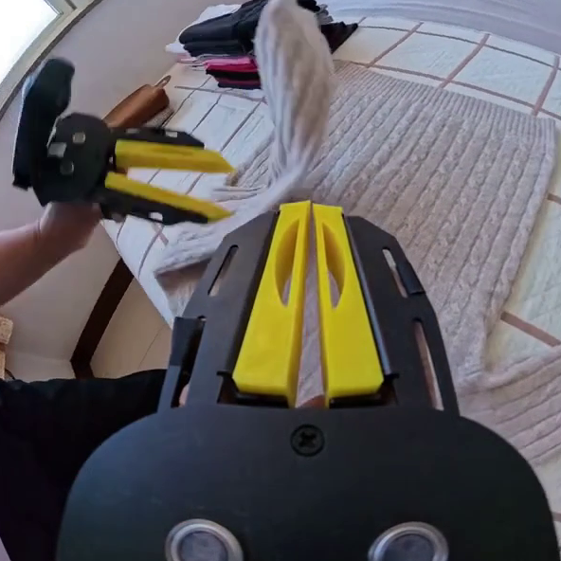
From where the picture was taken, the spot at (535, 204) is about 8 in away.
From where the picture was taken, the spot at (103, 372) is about 55 in away.
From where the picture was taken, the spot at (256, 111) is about 20 in away.
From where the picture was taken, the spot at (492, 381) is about 8 in away.
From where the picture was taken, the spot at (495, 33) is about 11 in away.
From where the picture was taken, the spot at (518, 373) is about 7 in away.
